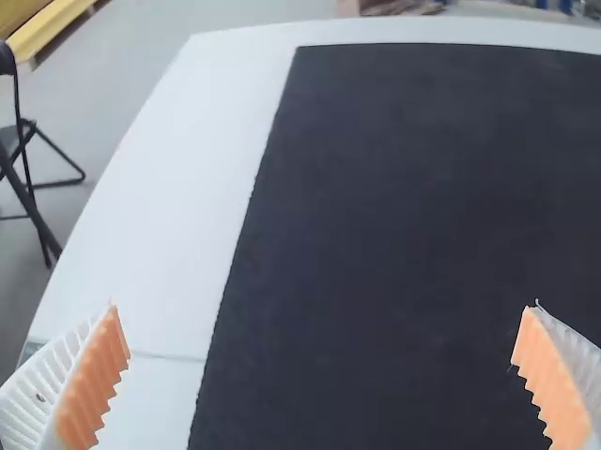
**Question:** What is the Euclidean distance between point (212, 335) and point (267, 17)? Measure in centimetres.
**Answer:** About 303.9 cm, straight-line.

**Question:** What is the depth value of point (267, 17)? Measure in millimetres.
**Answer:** That's 3114 mm.

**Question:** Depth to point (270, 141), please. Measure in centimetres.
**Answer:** Close to 70.7 cm.

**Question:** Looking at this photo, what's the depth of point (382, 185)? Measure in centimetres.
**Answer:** Roughly 61.7 cm.

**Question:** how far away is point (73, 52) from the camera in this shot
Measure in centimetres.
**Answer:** 337.0 cm, roughly.

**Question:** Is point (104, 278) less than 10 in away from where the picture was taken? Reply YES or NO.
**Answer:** NO.

